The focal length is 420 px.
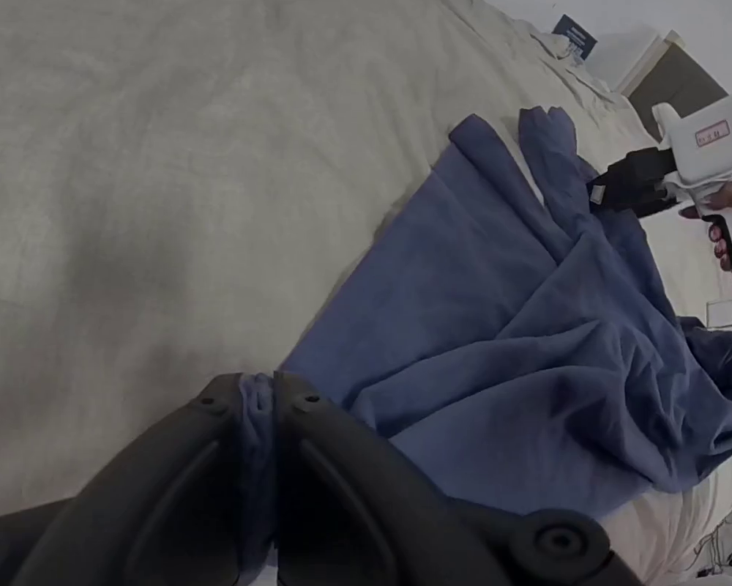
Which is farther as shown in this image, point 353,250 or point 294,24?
point 294,24

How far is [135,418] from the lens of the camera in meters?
0.120

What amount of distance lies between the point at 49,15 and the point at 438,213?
274mm

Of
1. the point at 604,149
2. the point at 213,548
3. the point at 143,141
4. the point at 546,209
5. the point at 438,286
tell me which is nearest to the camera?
the point at 213,548

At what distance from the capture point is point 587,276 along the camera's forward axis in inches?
11.53

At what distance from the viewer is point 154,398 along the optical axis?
0.126m

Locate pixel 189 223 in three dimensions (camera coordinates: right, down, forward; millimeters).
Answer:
(-73, -28, 160)

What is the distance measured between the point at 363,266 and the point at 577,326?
15.3cm

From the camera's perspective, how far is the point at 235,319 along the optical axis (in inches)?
6.10

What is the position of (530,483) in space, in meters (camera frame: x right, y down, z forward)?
(0.079, 0.089, 0.177)

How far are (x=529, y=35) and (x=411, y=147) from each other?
2.956 feet

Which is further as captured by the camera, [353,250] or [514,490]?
[353,250]

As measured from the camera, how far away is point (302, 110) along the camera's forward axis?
232 mm

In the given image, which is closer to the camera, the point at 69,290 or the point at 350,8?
the point at 69,290

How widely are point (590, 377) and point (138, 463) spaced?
210 millimetres

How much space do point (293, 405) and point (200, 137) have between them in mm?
151

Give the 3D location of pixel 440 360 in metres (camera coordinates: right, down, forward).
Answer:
(0.035, 0.031, 0.192)

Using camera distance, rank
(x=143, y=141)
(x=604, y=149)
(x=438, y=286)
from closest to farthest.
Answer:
(x=143, y=141) < (x=438, y=286) < (x=604, y=149)

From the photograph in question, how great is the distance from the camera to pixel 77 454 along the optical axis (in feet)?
0.342

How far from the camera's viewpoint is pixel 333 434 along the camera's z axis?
84 mm

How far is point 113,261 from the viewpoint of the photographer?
0.135 metres

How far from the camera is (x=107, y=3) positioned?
190 mm

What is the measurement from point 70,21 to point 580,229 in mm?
411
